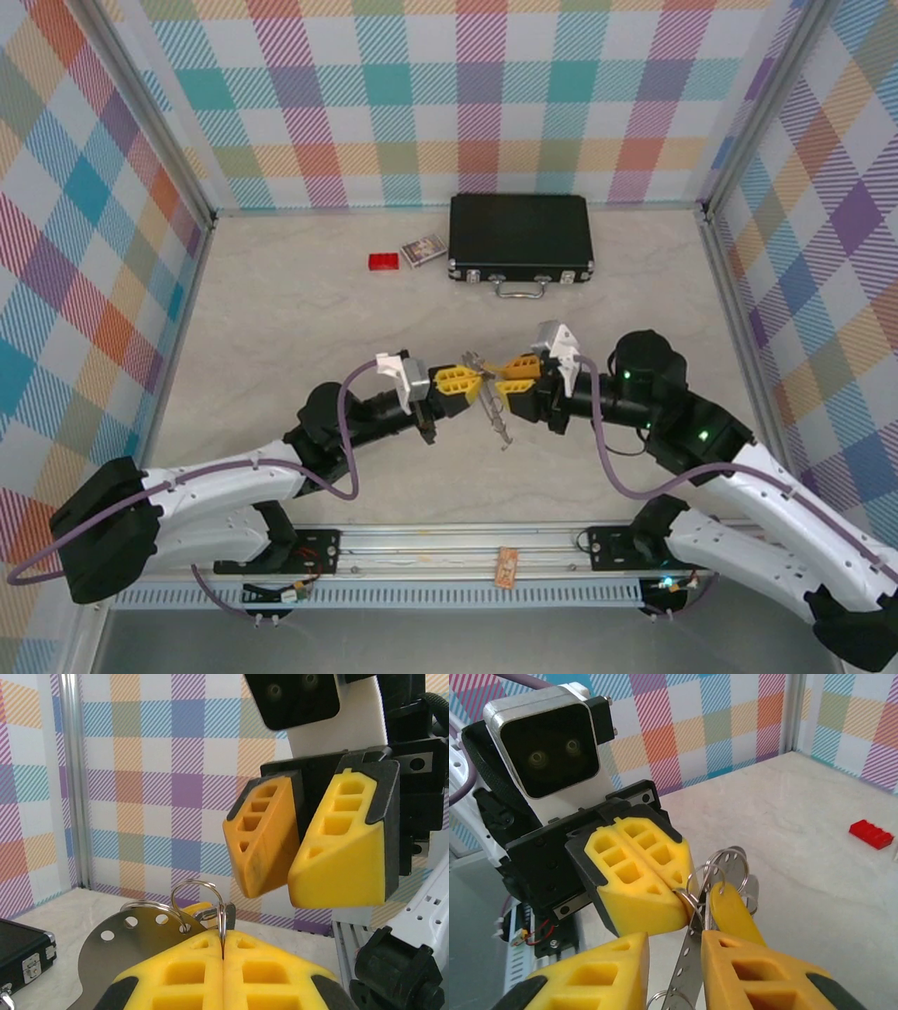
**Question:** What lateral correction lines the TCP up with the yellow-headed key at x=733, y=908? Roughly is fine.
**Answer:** right by 25 millimeters

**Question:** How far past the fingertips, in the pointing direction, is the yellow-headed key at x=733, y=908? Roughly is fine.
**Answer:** roughly 24 millimeters

